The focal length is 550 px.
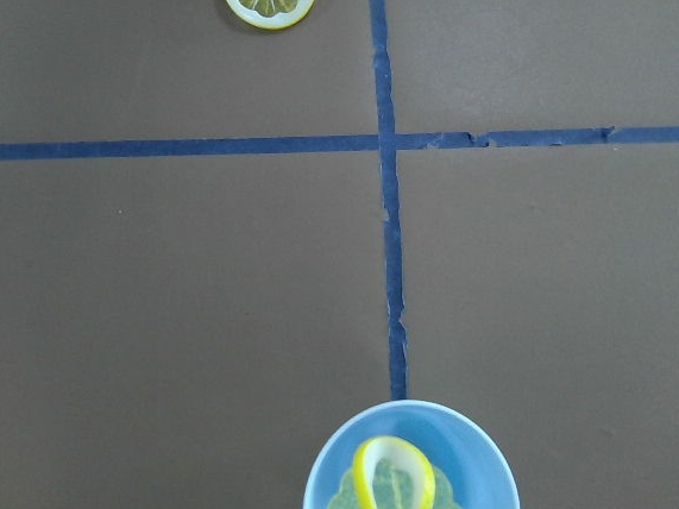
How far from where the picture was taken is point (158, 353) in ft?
0.951

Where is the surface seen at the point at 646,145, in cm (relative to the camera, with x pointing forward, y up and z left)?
(31.5, 6.3, -17.8)

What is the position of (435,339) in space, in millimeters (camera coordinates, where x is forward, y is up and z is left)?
(291, -45, -51)

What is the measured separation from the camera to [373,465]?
0.161 meters

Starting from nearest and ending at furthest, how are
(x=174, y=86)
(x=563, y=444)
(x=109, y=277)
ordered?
(x=563, y=444)
(x=109, y=277)
(x=174, y=86)

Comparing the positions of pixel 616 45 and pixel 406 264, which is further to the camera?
pixel 616 45

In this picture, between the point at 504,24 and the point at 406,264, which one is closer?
the point at 406,264

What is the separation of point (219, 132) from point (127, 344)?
0.128 m

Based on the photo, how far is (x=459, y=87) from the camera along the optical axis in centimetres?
32.4

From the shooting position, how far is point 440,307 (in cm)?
29.5

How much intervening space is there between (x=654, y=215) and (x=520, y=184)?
0.077 meters

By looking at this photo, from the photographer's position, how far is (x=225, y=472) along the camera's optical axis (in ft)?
0.906

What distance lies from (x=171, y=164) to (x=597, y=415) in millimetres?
267

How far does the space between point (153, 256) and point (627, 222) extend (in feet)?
0.863

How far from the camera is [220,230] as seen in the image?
30.5 cm

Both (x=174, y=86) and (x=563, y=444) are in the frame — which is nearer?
(x=563, y=444)

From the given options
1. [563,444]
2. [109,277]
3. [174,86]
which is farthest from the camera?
[174,86]

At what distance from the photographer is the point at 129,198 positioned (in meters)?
0.309

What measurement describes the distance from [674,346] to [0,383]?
0.354m

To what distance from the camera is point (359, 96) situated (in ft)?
1.059

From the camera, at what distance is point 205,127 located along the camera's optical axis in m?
0.319

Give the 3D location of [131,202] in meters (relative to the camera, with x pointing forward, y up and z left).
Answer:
(0.309, 0.029, 0.116)

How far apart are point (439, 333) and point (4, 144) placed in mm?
268
